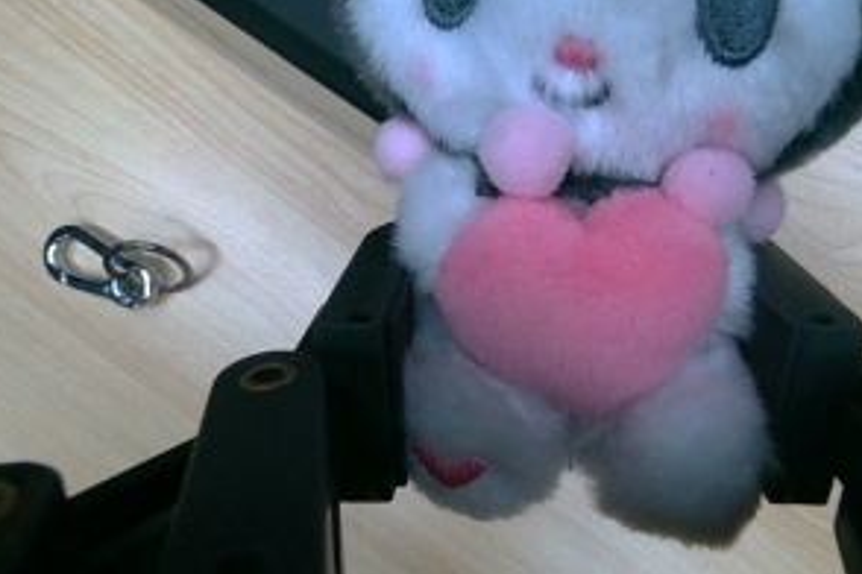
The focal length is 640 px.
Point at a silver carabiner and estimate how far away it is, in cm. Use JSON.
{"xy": [133, 285], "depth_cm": 23.9}
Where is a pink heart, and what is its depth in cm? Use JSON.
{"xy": [581, 297], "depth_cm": 6.9}
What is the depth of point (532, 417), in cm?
7.2
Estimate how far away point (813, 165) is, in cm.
22.9
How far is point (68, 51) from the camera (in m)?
0.244
